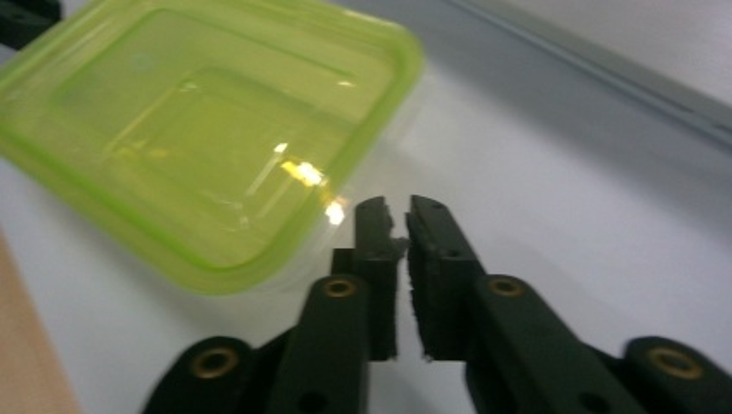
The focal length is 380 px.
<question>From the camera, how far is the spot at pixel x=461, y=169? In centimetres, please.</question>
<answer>The spot at pixel x=461, y=169 has a depth from the camera of 16.2 centimetres.</answer>
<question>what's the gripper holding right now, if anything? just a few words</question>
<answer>nothing, it's empty</answer>
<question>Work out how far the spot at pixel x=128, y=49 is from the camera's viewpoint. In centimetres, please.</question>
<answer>The z-distance from the camera to the spot at pixel x=128, y=49 is 22.1 centimetres.</answer>
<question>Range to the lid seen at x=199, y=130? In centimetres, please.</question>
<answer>The camera is separated from the lid seen at x=199, y=130 by 18.9 centimetres.</answer>
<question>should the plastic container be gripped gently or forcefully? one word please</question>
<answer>gently</answer>
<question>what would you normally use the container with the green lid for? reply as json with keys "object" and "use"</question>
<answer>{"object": "plastic container with green lid", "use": "storing food"}</answer>
